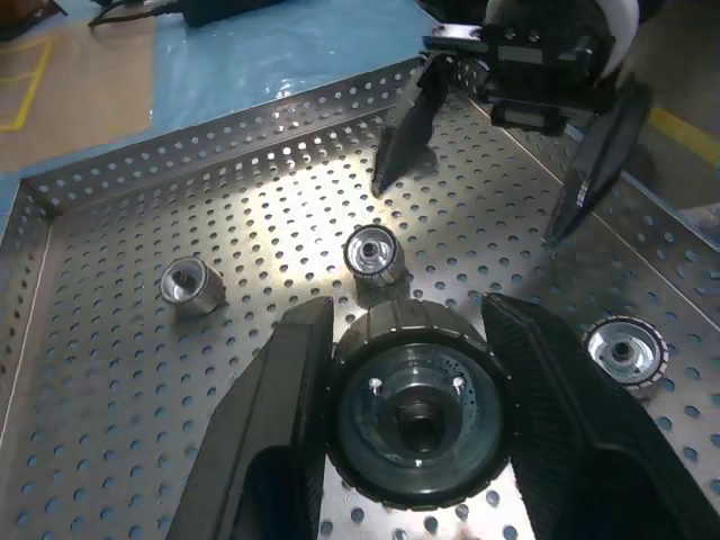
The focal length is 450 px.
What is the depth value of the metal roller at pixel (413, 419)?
Looks like 7.7 centimeters.
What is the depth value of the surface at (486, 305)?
Looks like 10.0 centimeters.
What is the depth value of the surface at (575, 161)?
Looks like 17.5 centimeters.
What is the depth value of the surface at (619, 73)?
Looks like 18.8 centimeters.
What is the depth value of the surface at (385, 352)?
Looks like 8.3 centimeters.
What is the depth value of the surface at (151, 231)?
Looks like 35.5 centimeters.
